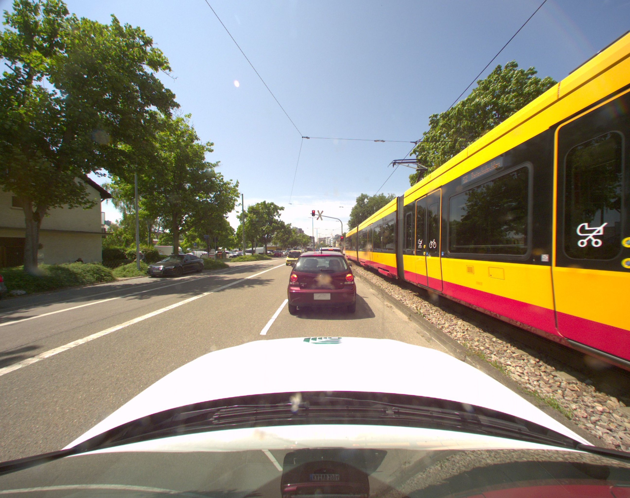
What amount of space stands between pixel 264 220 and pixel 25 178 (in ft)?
109

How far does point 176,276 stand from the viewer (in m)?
15.6

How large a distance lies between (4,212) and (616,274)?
2578cm

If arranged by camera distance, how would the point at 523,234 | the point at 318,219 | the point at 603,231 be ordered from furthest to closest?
the point at 318,219 > the point at 523,234 > the point at 603,231

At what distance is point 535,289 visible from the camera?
9.64ft

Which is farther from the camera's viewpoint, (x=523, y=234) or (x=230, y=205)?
(x=230, y=205)

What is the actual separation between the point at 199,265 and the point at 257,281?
975 cm

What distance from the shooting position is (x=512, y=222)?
3.23 m

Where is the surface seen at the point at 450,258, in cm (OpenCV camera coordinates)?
(272, 23, 487)

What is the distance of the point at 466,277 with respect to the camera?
14.4ft

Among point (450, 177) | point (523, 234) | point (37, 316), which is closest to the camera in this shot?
point (523, 234)

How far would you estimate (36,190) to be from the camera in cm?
980

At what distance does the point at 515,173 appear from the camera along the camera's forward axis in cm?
326

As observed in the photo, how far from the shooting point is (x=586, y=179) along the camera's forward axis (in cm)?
227

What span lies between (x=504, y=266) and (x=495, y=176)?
54.8 inches

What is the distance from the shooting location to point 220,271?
63.3ft

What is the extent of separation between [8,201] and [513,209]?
2538 centimetres

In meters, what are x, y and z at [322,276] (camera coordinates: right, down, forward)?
(0.06, 0.63, 5.29)

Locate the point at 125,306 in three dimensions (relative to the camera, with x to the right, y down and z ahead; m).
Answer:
(-5.45, 1.64, 6.61)

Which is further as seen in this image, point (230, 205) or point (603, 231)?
point (230, 205)

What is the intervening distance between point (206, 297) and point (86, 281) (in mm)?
9232

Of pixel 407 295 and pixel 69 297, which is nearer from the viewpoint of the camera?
pixel 407 295

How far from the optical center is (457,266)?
4.66 metres
